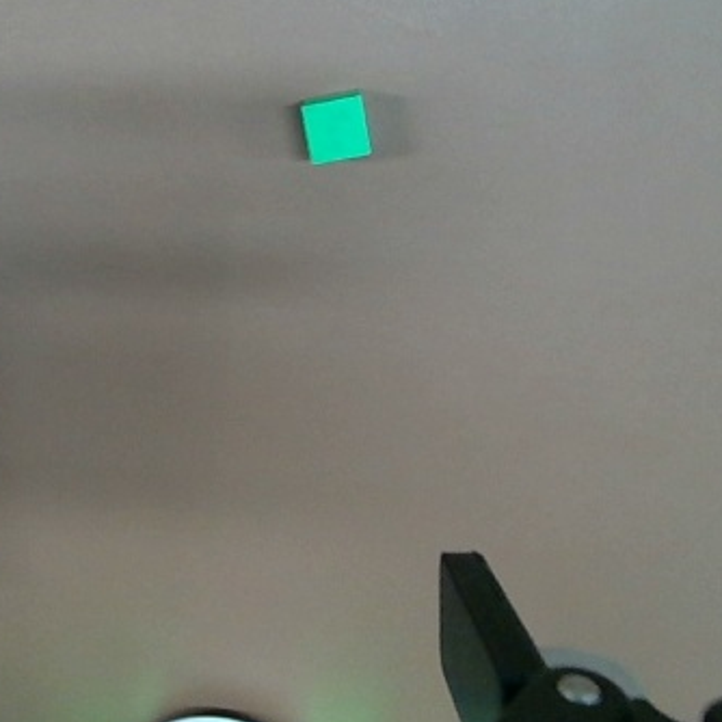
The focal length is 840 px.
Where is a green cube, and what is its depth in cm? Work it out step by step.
Position in the image: (333, 122)
Edges: (330, 98), (341, 160)
Apparent span = √((341 - 330)² + (160 - 98)²) = 63 px
True span ≈ 3.7 cm
Distance from the camera = focal length · true span / apparent span = 840 · 3.7 / 63 = 49.3 cm
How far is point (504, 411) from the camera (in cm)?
55.4
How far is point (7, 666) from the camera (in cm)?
68.9
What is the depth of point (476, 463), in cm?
56.9
